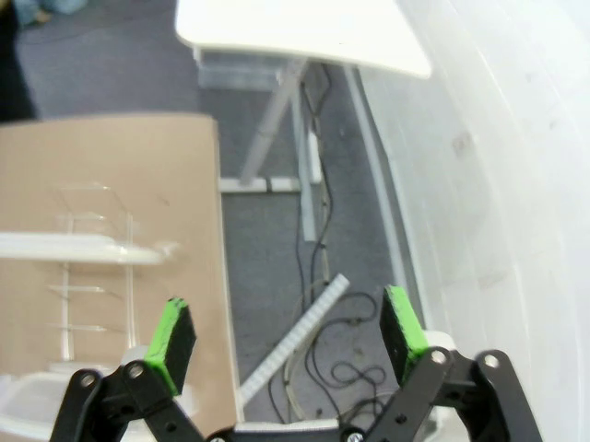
In this picture, how far from the camera is the surface at (547,407)?
0.694 m.
Which one is closer to the lens, the surface at (501,103) or the surface at (31,129), in this image?
The surface at (31,129).
What depth would a depth sensor at the camera report for the surface at (123,29)?
1.574 m.
Between the surface at (566,370) and the surface at (64,354), which is at greater depth?
The surface at (566,370).
the camera and the surface at (44,395) less than 0.18 m apart?
No.
